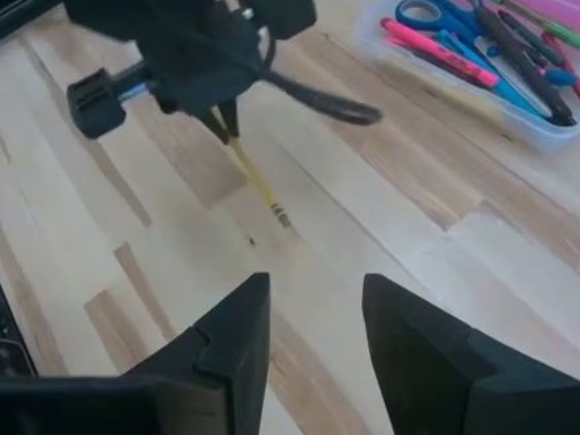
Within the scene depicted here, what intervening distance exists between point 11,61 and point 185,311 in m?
0.41

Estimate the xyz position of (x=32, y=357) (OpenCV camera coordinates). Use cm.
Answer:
(-21.0, 11.4, 34.1)

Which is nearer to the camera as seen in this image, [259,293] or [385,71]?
[259,293]

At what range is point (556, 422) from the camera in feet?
0.14

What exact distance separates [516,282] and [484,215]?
0.06 meters

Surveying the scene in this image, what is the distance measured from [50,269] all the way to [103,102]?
0.18 meters

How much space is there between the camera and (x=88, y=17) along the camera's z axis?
19.0 cm

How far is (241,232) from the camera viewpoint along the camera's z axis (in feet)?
1.20

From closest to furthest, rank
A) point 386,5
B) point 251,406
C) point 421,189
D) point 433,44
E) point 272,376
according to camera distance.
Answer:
point 251,406, point 272,376, point 421,189, point 433,44, point 386,5

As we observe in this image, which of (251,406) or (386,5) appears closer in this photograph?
(251,406)

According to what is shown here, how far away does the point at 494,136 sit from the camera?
1.224 ft

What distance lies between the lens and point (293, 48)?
1.491 ft

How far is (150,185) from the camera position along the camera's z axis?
400 mm

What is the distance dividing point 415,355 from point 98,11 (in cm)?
19.8

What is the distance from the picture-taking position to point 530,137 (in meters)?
0.35

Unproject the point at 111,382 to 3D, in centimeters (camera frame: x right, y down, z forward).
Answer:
(-1.5, 1.4, 3.5)

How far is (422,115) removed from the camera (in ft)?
1.29

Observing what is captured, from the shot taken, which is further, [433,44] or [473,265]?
[433,44]

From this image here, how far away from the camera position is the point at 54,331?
1.141 feet

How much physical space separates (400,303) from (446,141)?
0.32 meters

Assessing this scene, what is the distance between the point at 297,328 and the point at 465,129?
0.741 feet

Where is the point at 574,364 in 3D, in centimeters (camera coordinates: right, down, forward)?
(18.8, 9.7, 28.7)

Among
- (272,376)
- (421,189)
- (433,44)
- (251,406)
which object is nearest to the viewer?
(251,406)
